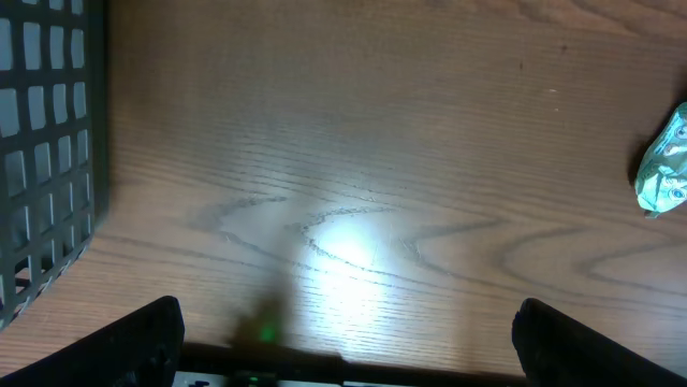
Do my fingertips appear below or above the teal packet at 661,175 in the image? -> below
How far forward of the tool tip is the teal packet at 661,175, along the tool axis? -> 20.5 cm
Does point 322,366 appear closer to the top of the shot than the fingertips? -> no
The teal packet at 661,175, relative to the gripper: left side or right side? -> right
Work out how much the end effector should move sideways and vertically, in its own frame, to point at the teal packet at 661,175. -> 27.2 cm to the right, 4.5 cm down
